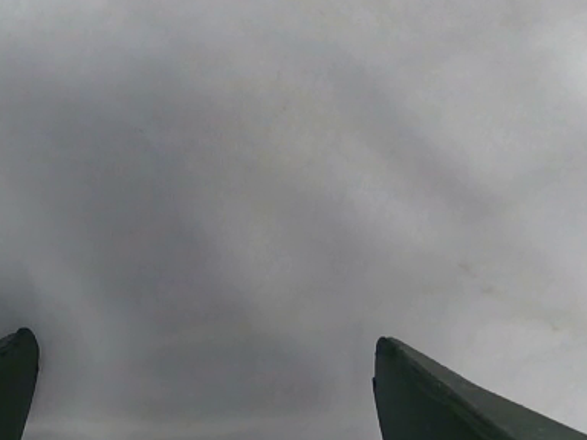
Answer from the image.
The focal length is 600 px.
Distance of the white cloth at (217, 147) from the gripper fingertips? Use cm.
5.0 centimetres
